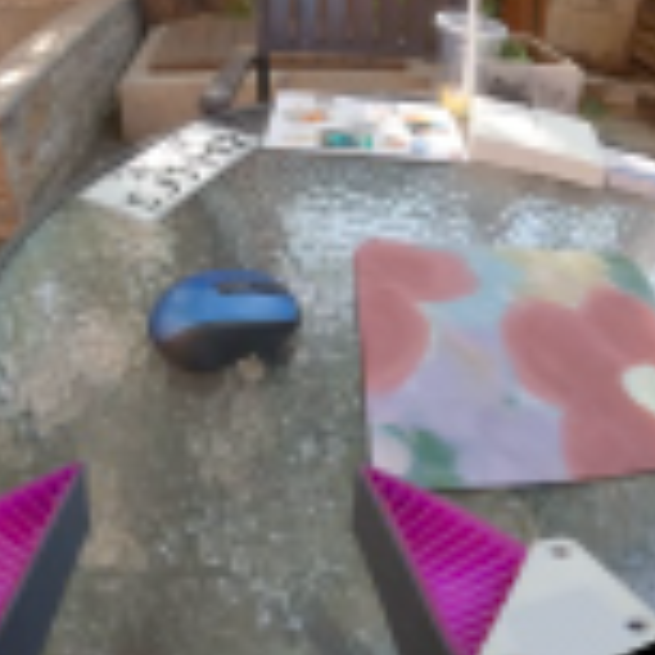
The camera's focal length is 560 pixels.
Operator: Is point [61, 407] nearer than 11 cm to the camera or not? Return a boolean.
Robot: False
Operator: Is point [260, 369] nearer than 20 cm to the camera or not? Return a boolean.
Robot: False
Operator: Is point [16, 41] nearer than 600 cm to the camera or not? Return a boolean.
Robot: True
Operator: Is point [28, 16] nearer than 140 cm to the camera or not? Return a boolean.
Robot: False
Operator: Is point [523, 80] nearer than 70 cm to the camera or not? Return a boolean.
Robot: False
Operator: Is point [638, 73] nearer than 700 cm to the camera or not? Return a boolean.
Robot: True
